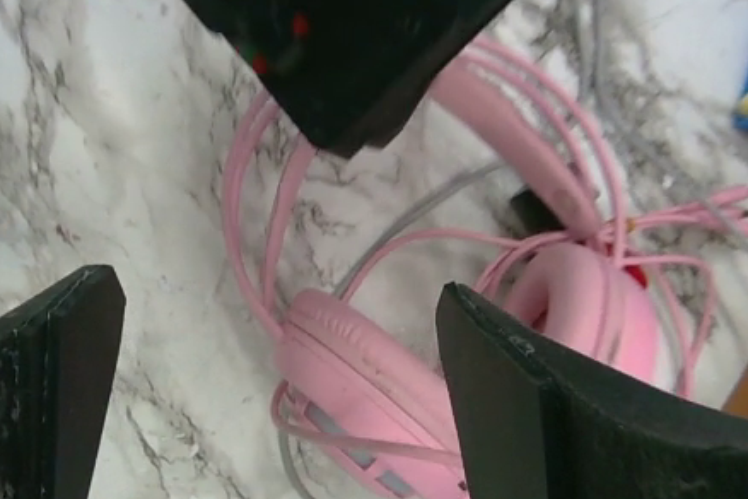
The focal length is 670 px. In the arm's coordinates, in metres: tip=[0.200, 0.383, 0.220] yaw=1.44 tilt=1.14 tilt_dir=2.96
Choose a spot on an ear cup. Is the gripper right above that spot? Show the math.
Ear cup: at (561, 287)
Where the gripper would land: (252, 359)
Gap right in the picture ~ 0.129 m
Gap up in the picture ~ 0.024 m
Picture right, in the arm's axes = (cos(yaw), sin(yaw)) = (cos(1.44), sin(1.44)) = (0.130, 0.991)
Picture up, in the arm's axes = (-sin(yaw), cos(yaw)) = (-0.991, 0.130)
Move = gap right * picture right + gap up * picture up = 0.129 * (0.130, 0.991) + 0.024 * (-0.991, 0.130) = (-0.007, 0.131) m
Goal = tip + move = (0.200, 0.383) + (-0.007, 0.131) = (0.193, 0.514) m
Distance to move = sqrt((-0.007)**2 + 0.131**2) = 0.131 m
Lined up (within 0.02 m)? 0.131 >= 0.02, so no
